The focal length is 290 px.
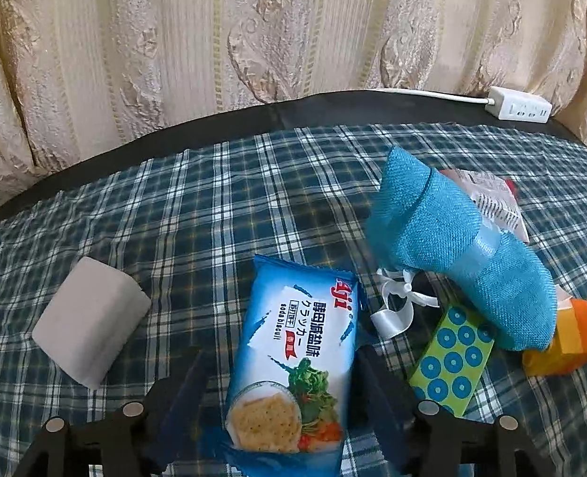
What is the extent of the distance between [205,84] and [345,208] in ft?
0.713

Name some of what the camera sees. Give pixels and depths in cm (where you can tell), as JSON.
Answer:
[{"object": "orange block", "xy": [564, 345]}, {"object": "green dotted block", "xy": [453, 359], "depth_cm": 10.2}, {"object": "blue soda-cracker packet", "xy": [297, 359], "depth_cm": 9.9}, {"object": "blue cloth pouch", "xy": [460, 246], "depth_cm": 10.2}, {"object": "grey block", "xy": [93, 321], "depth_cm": 11.0}]

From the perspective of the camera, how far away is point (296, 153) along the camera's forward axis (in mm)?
237

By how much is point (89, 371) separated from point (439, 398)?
15.8 cm

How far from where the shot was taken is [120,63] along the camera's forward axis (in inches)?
8.39

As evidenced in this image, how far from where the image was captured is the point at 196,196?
8.20 inches

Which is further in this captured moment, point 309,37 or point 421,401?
point 309,37

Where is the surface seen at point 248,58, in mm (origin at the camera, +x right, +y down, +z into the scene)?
(-46, -196, 267)

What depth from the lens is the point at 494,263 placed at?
0.099m

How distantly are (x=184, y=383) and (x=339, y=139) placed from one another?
0.768ft

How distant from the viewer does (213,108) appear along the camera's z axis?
0.303 m

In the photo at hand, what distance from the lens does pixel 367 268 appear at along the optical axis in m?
0.154

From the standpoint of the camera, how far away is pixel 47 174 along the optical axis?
270 mm

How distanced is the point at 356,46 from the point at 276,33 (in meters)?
0.091

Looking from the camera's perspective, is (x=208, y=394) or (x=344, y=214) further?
(x=344, y=214)

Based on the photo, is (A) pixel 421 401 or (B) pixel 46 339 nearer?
(A) pixel 421 401

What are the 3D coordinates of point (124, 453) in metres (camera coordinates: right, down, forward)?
(-0.041, 0.051, 0.047)

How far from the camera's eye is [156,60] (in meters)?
0.230
